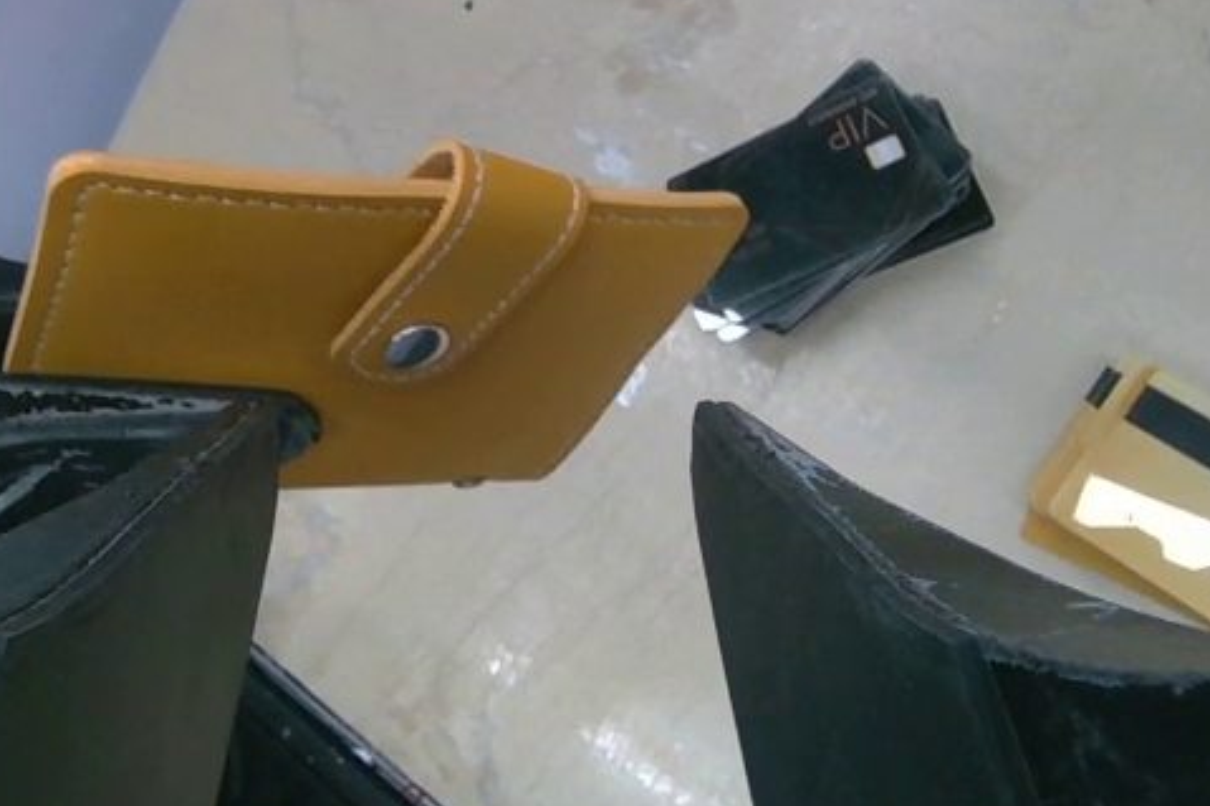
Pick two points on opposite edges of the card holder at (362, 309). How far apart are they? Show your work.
Real span ≈ 10.0 cm
Edge pixels: (15, 325), (686, 305)
Span in the image = √((686 − 15)² + (325 − 305)²) = 671 px
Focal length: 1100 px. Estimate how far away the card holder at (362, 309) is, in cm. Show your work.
Depth = focal length × real span / span in the image = 1100 × 10.0 / 671 = 16.4 cm
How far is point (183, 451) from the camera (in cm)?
11.6
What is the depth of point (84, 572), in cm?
8.3
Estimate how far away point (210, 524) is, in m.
0.109
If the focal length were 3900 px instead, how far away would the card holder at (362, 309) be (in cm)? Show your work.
Depth = focal length × real span / span in the image = 3900 × 10.0 / 671 = 58.1 cm
